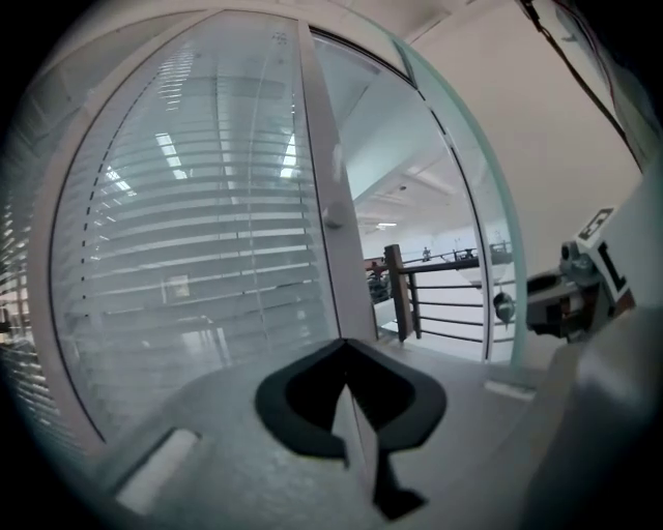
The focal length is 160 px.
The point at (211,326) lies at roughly 13 cm from the camera.
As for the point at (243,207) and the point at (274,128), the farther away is the point at (274,128).
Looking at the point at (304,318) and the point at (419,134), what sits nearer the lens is the point at (304,318).
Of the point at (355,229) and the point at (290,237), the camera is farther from the point at (355,229).
